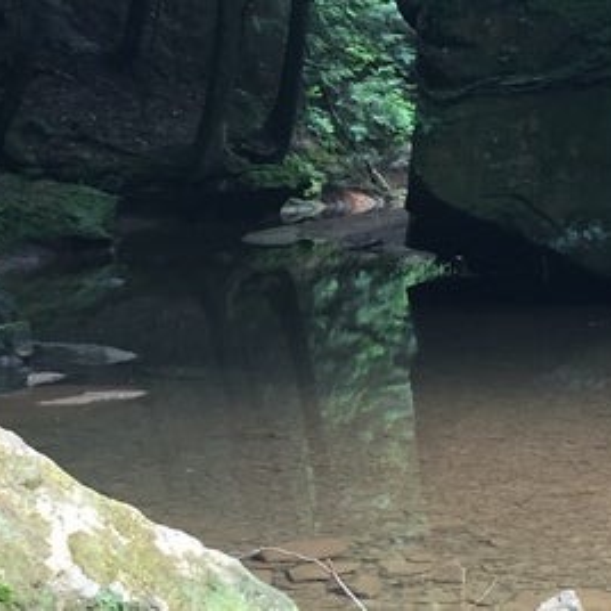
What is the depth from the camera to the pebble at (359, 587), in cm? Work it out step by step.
Opposite edges: (333, 583), (382, 595)
Actual size across the line of sight ≈ 23.6 cm
Apparent size = √((382 - 333)² + (595 - 583)²) = 50 px
Focal length ≈ 1270 px
Depth = focal length · actual size / apparent size = 1270 · 23.6 / 50 = 599.4 cm
